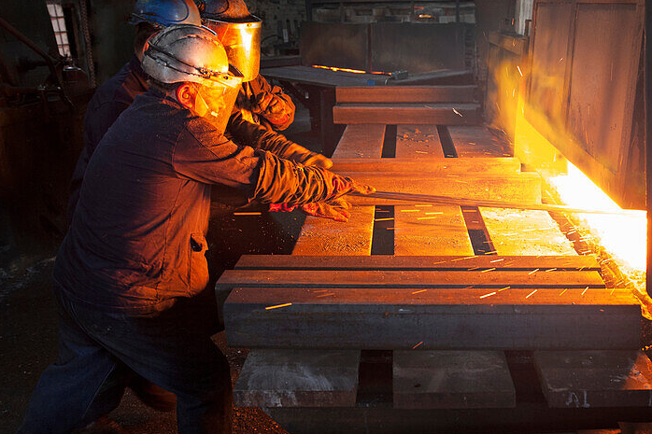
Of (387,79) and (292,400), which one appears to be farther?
(387,79)

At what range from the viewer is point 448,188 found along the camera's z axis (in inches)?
114

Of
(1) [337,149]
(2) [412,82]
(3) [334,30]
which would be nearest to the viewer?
(1) [337,149]

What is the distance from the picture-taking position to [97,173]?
7.82 feet

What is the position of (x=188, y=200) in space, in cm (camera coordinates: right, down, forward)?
(-46, -6, 242)

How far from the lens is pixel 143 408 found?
3.53 m

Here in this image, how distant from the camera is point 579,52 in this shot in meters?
2.47

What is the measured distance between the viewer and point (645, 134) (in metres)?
1.62

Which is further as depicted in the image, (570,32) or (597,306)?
(570,32)

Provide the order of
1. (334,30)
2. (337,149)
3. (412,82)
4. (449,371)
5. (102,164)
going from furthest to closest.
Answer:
(334,30) → (412,82) → (337,149) → (102,164) → (449,371)

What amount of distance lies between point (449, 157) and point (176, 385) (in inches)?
64.5

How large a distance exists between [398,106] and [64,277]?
2524mm

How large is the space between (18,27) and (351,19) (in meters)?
4.86

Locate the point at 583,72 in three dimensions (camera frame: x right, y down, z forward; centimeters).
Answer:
(92, -52, 241)

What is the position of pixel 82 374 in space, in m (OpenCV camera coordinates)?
(-0.85, 0.55, 2.55)

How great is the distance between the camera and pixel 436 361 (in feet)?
5.68

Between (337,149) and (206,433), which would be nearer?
(206,433)

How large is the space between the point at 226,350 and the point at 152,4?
1.95 metres

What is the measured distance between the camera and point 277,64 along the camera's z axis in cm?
975

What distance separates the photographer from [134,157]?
2312 millimetres

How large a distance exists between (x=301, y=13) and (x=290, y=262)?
13665 millimetres

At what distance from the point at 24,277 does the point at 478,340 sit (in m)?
4.32

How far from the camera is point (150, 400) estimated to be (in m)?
3.14
